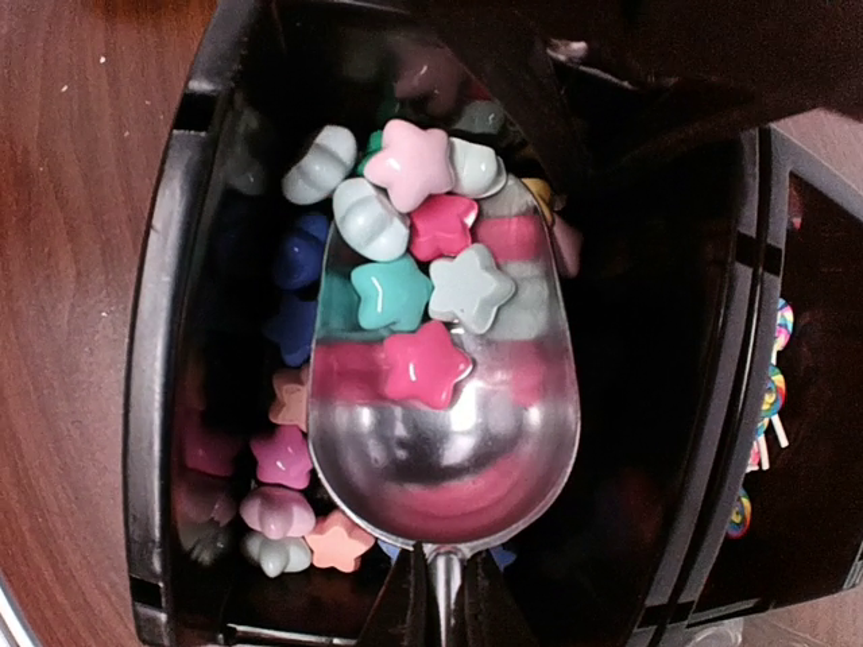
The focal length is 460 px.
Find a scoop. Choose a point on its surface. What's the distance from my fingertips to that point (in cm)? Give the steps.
Where the fingertips would meet: pixel (445, 564), depth ≈ 9.2 cm
Scoop: pixel (453, 479), depth ≈ 9.9 cm
Ahead = object depth − fingertip depth = 9.9 − 9.2 = 0.7 cm
Right of the fingertips ≈ 0.2 cm
Down from the fingertips ≈ -1.9 cm
Distance = √(ahead² + right² + down²) = √(0.7² + 0.2² + (-1.9)²) = 2.0 cm
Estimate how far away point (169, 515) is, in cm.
6.7
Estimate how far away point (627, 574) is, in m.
0.093
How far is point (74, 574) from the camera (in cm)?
12.4
